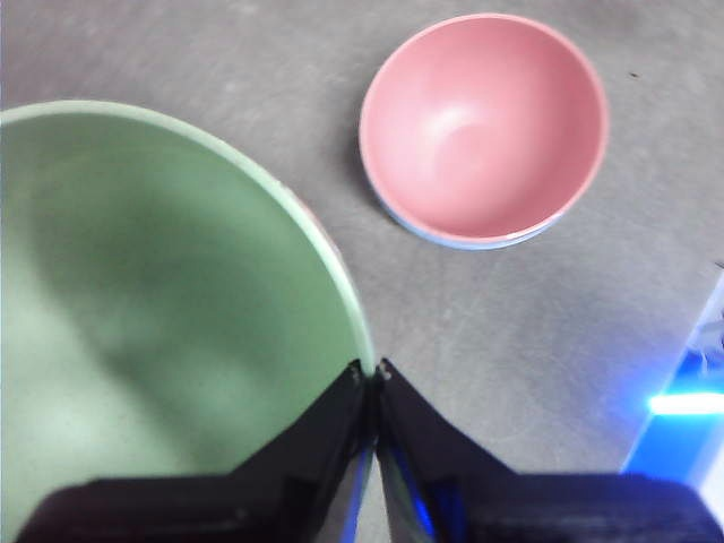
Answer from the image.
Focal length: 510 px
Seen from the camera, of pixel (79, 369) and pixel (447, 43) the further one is pixel (447, 43).
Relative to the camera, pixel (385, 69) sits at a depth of 36.3 centimeters.
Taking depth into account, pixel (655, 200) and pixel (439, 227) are 17.3 centimeters apart.
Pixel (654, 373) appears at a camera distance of 37.6 centimeters.
